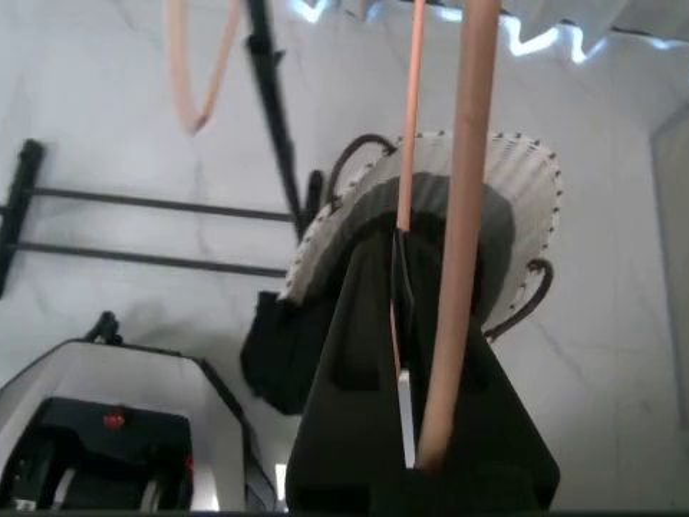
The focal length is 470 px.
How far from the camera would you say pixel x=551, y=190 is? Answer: 74.9 cm.
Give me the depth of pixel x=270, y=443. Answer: 104.8 cm.
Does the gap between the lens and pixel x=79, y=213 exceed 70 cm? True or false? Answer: True.
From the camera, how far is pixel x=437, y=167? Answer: 85.2 cm.
